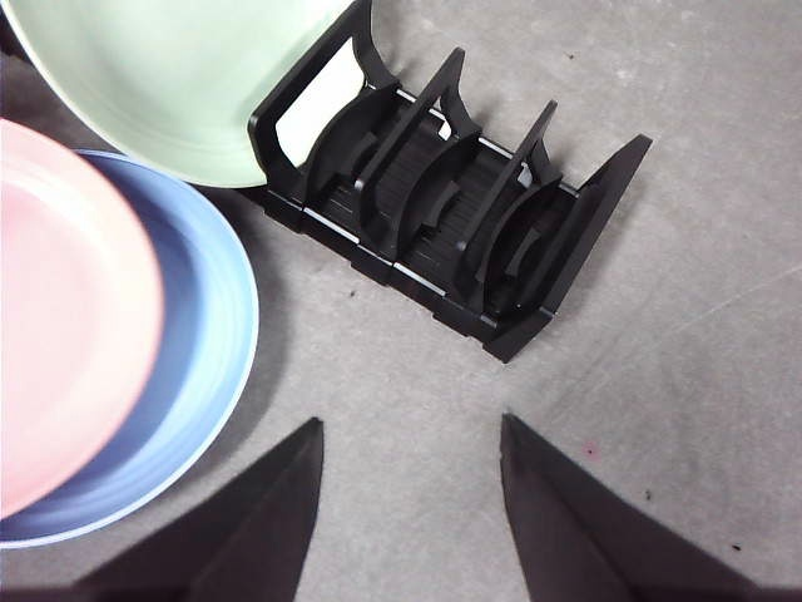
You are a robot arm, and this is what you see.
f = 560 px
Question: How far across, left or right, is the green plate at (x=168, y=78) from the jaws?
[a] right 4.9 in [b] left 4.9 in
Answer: b

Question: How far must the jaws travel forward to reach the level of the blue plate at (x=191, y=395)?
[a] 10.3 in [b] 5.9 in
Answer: b

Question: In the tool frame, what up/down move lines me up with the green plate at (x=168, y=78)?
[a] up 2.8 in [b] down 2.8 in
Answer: a

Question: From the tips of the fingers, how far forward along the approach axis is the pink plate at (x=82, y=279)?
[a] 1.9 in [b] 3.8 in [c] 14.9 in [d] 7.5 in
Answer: d

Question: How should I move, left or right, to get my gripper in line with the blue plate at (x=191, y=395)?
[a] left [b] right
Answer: a

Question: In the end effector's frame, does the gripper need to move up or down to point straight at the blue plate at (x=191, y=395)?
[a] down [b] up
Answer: a

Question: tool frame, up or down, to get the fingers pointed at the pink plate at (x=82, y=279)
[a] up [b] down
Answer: b

